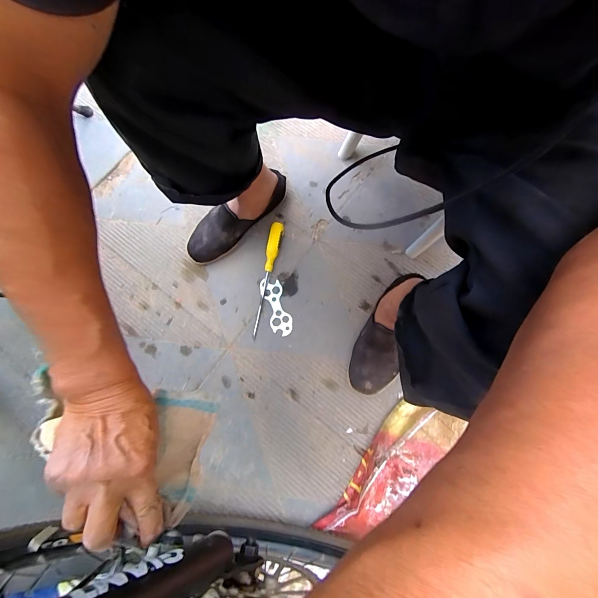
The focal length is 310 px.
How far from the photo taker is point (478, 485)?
0.077 m

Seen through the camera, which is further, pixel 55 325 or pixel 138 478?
pixel 138 478

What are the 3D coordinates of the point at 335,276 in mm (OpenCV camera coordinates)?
(80, -50, 648)

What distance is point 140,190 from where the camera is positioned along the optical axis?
72.1 cm

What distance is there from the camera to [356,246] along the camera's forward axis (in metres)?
0.658

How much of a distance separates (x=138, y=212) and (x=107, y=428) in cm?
57.5

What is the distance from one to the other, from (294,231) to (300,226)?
18mm

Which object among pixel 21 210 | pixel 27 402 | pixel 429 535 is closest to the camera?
pixel 429 535

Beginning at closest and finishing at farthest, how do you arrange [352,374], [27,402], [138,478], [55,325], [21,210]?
1. [21,210]
2. [55,325]
3. [138,478]
4. [352,374]
5. [27,402]

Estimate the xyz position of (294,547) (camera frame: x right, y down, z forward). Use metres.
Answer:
(-0.006, 0.400, 0.505)

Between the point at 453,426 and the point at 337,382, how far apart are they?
0.215 metres

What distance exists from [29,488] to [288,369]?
1.763 ft

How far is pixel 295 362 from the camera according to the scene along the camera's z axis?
24.66 inches

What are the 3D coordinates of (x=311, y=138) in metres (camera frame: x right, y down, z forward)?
(0.030, -0.384, 0.719)

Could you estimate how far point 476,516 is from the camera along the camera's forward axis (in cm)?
7.2

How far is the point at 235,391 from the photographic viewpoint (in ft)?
2.037

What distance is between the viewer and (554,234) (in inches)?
7.35

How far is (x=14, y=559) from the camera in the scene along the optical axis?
354 mm

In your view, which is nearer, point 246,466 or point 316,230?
point 246,466

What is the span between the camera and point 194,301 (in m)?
0.664

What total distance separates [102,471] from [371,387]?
1.419 ft

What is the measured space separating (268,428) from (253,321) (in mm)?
211

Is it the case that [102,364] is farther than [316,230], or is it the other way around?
[316,230]
